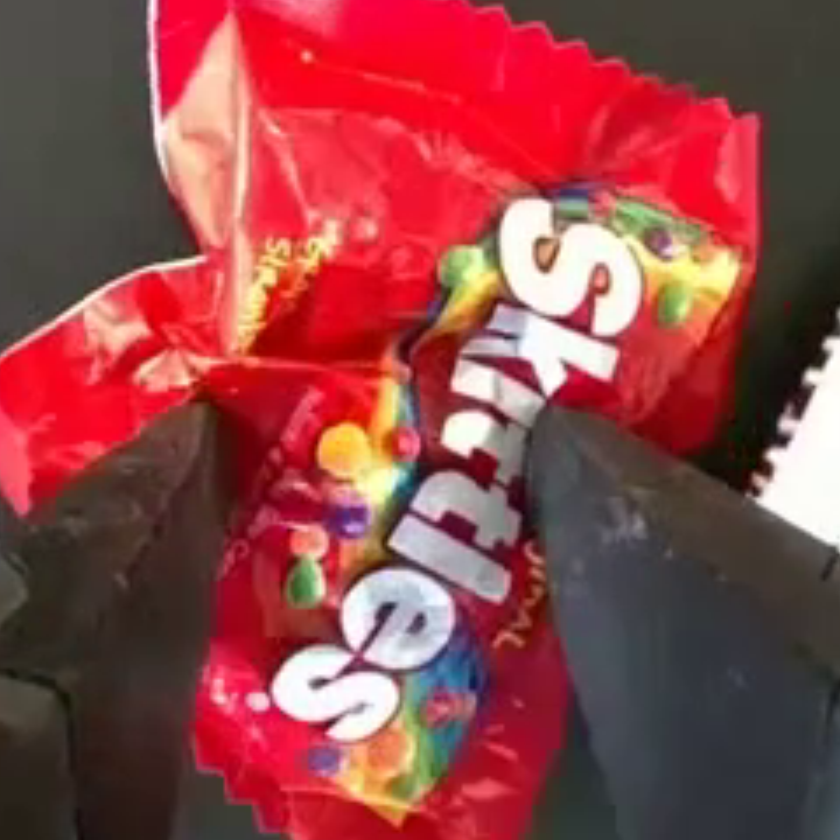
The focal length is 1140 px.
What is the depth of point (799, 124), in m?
0.113
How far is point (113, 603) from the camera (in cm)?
6.6
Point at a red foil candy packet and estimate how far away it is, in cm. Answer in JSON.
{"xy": [470, 201], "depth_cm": 9.6}
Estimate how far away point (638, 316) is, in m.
0.096
